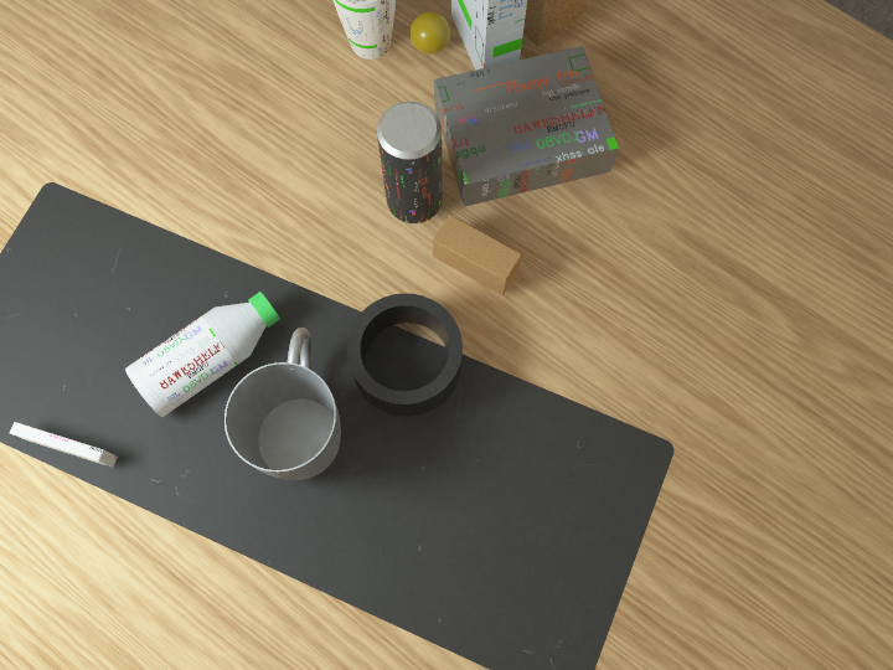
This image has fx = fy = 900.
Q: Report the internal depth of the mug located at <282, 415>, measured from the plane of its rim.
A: 9.2 cm
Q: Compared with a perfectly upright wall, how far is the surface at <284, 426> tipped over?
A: 90°
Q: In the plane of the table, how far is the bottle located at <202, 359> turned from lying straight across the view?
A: 37°
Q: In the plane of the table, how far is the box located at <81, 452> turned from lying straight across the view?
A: 17°
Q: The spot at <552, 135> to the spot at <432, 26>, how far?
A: 16.7 cm
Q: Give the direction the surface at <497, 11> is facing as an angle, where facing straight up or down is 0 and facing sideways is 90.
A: 90°
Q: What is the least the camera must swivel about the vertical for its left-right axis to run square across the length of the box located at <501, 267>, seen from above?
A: 59°
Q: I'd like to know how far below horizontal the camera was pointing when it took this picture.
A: 73°
